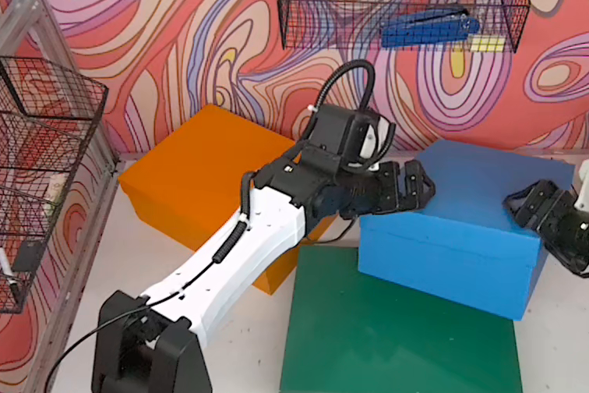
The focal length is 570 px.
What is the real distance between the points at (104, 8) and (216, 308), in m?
0.732
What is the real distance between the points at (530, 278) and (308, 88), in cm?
63.3
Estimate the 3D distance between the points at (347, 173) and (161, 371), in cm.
33.6
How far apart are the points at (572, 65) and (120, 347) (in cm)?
96.8
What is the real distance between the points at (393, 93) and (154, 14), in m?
0.469
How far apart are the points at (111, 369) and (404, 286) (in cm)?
43.0
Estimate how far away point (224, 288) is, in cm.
52.0
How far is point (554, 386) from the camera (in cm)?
89.5
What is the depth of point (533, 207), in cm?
71.8
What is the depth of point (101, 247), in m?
1.091
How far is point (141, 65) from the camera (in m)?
1.095
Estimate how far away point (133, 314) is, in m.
0.486
